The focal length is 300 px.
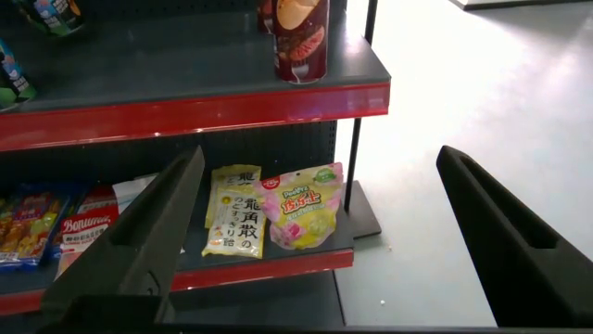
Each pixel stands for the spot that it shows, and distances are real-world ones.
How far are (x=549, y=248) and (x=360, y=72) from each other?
13.24 inches

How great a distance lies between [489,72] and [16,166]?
2.46 m

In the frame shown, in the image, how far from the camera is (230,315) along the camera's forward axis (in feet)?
3.15

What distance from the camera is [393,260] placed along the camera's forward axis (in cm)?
119.3

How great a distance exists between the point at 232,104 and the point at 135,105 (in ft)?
0.36

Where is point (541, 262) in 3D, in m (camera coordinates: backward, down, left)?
(-0.075, 0.023, -0.060)

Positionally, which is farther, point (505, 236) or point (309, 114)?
point (309, 114)

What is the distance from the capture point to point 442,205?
1362 millimetres

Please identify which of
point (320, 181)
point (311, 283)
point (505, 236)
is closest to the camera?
point (505, 236)

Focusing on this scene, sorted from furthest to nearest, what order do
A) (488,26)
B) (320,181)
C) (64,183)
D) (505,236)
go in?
(488,26)
(64,183)
(320,181)
(505,236)

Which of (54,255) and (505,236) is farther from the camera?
(54,255)

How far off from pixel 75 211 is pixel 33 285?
17.9 centimetres

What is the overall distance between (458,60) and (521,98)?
481 mm

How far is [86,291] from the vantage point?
2.52 inches

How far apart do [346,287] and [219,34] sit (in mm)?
959

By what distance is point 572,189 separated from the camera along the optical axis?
144.0 centimetres

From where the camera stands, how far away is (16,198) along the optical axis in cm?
75.3

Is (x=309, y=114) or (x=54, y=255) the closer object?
(x=309, y=114)

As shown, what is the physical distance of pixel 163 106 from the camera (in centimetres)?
35.1

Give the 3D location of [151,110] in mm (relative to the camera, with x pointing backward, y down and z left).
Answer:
(-352, -66, 169)

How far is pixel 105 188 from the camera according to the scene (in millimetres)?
807

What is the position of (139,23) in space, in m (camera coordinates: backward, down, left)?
(-0.544, -0.259, 0.285)

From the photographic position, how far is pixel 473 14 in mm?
2587
